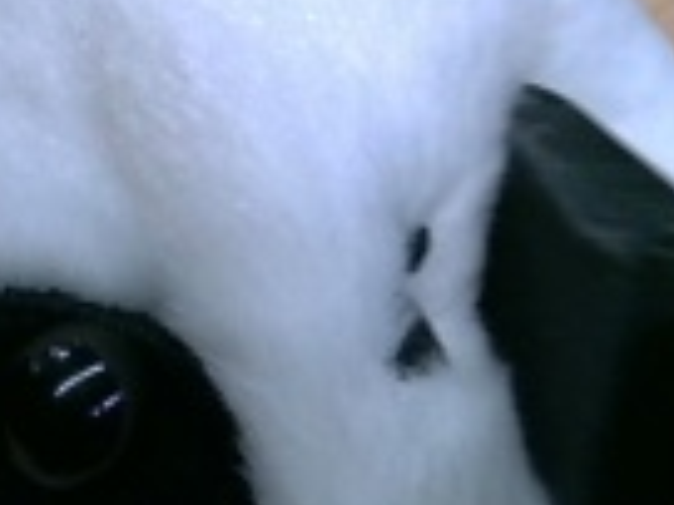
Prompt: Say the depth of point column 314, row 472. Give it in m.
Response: 0.089

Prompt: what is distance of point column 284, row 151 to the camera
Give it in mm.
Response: 83

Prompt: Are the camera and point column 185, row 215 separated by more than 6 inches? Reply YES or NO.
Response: NO

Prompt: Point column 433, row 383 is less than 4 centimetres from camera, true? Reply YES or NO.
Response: NO

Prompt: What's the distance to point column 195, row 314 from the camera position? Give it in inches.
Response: 3.4

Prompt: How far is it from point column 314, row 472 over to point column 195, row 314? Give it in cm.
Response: 1.6

